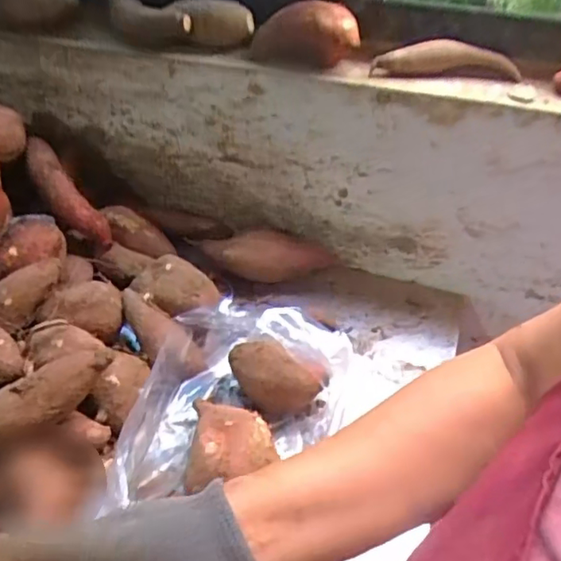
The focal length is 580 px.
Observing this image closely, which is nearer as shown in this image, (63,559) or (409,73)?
(63,559)

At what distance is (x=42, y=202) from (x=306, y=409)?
38.6 centimetres

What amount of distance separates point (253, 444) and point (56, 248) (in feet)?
1.049

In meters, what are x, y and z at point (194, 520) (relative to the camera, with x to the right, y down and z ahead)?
(-0.040, 0.111, 0.270)

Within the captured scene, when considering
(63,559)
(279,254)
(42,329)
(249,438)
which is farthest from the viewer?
(279,254)

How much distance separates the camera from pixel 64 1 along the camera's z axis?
2.198 ft

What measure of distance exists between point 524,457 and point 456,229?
0.438 m

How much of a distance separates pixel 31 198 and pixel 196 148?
200 millimetres

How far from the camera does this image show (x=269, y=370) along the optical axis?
53.5cm

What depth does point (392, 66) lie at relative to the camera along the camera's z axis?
0.600m

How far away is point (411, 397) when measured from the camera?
336 millimetres

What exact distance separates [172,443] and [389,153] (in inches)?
14.47

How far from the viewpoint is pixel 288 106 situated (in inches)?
24.27

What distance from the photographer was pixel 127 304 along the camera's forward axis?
2.004ft

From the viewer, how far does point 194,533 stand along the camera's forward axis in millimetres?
266

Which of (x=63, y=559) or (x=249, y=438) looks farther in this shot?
(x=249, y=438)

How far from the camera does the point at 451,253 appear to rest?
0.680 metres

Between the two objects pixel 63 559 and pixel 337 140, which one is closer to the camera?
pixel 63 559

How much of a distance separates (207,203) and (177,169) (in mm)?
56

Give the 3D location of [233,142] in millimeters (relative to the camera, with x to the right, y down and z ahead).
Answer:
(-55, -159, 671)

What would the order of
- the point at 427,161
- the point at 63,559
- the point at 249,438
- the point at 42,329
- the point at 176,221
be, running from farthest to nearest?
the point at 176,221 > the point at 427,161 > the point at 42,329 > the point at 249,438 > the point at 63,559

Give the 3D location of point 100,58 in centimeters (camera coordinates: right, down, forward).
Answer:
(-20.1, -24.9, 65.0)

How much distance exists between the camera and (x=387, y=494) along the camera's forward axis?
0.296 metres
